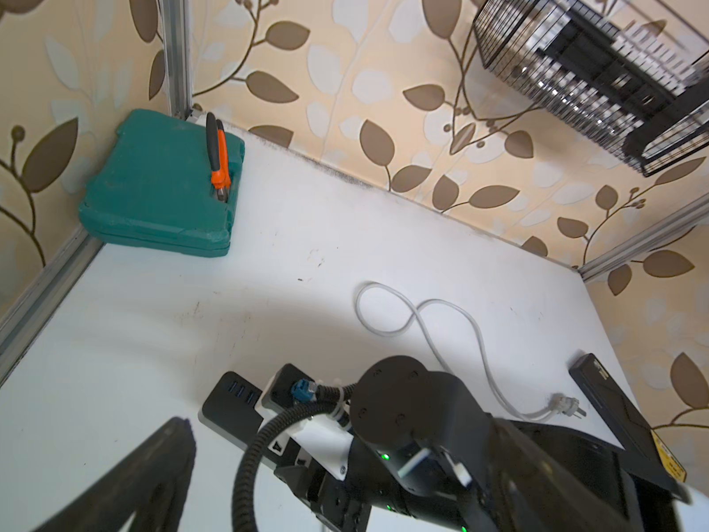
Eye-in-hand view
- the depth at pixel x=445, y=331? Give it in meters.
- roughly 0.587 m
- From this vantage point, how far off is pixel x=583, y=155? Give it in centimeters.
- roughly 68.2 cm
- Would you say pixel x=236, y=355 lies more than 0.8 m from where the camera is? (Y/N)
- N
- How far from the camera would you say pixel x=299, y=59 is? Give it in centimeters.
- roughly 56.9 cm
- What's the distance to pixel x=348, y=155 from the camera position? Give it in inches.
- roughly 27.9 in
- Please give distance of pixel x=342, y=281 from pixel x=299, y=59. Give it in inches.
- roughly 16.2 in
